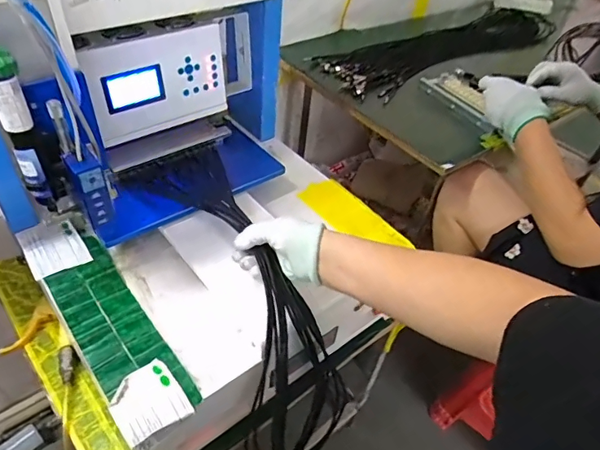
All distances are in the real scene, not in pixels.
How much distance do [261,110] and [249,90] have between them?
0.134 feet

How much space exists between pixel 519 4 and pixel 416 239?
0.927m

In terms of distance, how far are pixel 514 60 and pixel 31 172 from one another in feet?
4.110

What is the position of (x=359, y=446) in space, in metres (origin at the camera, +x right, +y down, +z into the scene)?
(0.147, 0.551, 1.115)

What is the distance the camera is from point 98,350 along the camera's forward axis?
518mm

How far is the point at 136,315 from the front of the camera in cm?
56.4

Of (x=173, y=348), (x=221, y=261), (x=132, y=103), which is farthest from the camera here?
(x=132, y=103)

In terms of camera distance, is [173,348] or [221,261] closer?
[173,348]

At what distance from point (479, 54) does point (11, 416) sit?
1.529 m

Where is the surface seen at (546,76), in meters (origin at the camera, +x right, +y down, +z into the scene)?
(0.476, -0.287, 0.891)

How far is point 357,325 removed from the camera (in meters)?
0.636

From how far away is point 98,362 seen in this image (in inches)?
19.93

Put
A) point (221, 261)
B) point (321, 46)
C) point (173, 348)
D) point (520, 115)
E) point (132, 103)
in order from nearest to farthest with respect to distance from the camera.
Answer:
point (173, 348) < point (221, 261) < point (132, 103) < point (520, 115) < point (321, 46)

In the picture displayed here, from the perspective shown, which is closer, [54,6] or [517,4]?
[54,6]

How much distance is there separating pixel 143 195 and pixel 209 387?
0.302m

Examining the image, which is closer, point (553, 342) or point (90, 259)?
point (553, 342)

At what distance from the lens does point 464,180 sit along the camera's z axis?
32.69 inches

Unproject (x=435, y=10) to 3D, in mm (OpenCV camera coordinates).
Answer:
(434, -685, 1481)

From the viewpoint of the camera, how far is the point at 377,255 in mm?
447

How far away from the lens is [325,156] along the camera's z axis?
4.696ft

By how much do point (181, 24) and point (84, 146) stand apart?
30.1 cm

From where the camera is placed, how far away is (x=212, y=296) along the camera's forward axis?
586 millimetres

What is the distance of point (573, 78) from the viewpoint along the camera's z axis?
2.781 feet
